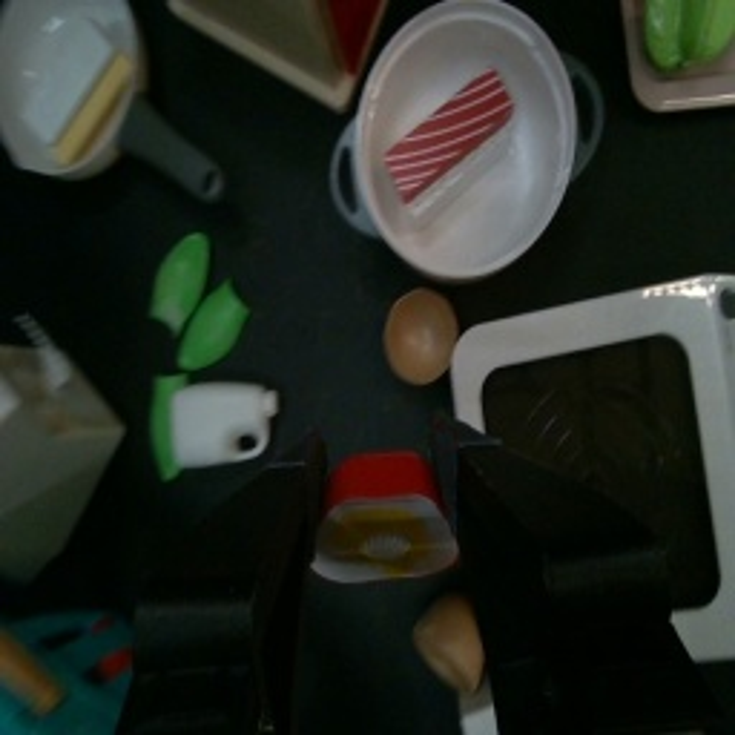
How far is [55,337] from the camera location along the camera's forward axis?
12.56 inches

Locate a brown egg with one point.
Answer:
(420, 334)
